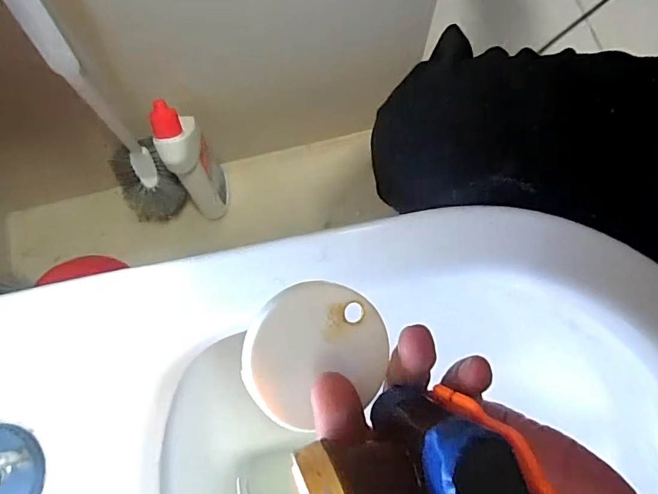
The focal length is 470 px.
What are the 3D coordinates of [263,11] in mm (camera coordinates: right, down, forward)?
(-76, -271, 545)

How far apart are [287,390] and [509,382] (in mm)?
263

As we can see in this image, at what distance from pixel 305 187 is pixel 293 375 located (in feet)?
1.947

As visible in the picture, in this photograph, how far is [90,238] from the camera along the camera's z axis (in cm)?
71.4

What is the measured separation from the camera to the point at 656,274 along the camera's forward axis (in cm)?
30.2

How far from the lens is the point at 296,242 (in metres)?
0.313

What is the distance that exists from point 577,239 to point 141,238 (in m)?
0.617

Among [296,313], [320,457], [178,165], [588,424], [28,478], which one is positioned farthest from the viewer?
[178,165]

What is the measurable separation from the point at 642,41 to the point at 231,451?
108.1 centimetres

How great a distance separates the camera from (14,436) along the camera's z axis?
27.9cm

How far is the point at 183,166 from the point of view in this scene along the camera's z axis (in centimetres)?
55.3

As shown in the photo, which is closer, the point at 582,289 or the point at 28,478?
the point at 28,478

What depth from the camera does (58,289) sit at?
30.5 cm

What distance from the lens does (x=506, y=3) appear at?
0.854 m

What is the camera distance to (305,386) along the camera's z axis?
0.191 meters

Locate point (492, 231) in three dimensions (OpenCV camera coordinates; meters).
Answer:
(0.108, -0.011, 0.312)

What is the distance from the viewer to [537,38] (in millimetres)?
871

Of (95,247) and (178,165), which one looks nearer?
(178,165)

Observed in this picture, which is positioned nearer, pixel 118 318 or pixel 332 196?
pixel 118 318

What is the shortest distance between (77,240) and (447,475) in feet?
2.342

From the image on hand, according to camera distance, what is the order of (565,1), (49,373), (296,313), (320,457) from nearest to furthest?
1. (320,457)
2. (296,313)
3. (49,373)
4. (565,1)

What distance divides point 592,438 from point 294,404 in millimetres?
284

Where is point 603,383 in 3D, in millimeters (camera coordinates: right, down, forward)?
(211, 105, 362)
